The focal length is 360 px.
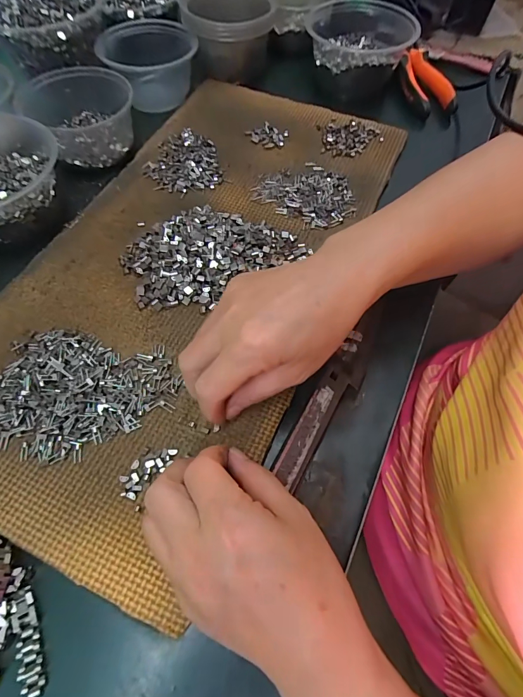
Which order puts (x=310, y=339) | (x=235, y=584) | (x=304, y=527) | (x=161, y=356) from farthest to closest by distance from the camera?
(x=161, y=356)
(x=310, y=339)
(x=304, y=527)
(x=235, y=584)

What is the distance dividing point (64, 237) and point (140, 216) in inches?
2.89

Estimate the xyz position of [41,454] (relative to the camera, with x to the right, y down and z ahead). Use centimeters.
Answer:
(-15.0, 7.3, 24.5)

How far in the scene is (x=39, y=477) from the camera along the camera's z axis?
241 millimetres

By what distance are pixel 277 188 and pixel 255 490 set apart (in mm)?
301

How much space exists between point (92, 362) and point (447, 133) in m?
0.52

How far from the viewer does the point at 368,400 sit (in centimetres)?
28.1

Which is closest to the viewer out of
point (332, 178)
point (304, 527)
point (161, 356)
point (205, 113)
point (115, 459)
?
point (304, 527)

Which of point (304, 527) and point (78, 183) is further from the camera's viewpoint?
point (78, 183)

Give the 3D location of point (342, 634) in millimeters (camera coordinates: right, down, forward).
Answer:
(36, 128, 161)

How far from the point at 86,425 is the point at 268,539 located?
6.08 inches

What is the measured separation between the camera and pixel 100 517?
0.23 meters

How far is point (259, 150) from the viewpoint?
409 mm

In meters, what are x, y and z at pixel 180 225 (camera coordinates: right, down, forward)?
(-0.075, -0.114, 0.335)

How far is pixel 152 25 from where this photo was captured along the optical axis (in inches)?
17.30

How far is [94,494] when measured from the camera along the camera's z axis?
23.7 cm

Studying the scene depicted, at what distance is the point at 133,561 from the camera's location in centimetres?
21.9

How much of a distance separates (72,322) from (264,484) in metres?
0.21

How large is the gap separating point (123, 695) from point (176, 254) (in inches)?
11.71

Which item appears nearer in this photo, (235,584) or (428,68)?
(235,584)

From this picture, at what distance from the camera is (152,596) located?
210mm

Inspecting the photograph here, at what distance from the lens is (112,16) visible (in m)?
0.47

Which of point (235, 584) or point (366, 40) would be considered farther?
point (366, 40)
